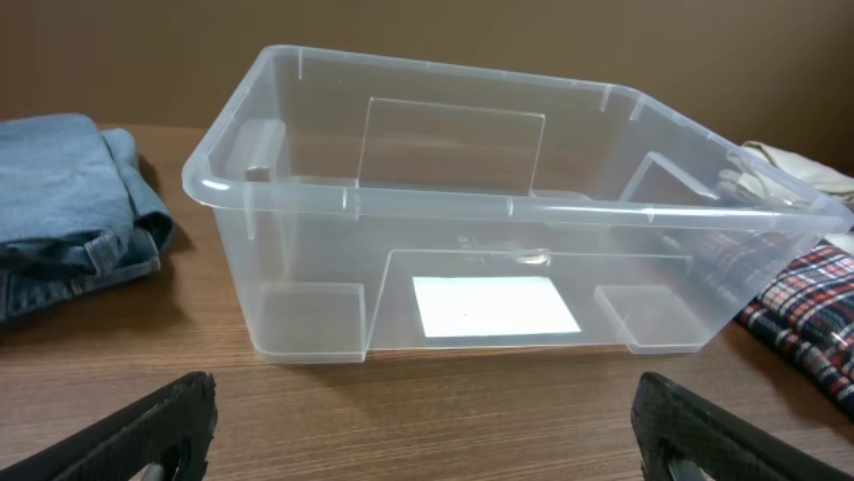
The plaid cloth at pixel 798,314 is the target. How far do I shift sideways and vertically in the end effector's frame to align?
Right: 29.2 cm, then down: 12.8 cm
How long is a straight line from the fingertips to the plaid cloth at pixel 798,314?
Around 38.1 cm
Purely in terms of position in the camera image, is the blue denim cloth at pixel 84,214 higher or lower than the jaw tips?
Higher
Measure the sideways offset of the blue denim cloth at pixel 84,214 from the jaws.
Left: 21.4 cm
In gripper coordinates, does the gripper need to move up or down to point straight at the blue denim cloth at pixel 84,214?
Down
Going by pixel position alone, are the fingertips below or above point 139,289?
Below
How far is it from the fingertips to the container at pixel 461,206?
Around 11.9 cm
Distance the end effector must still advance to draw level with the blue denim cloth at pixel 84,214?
Around 17.6 cm
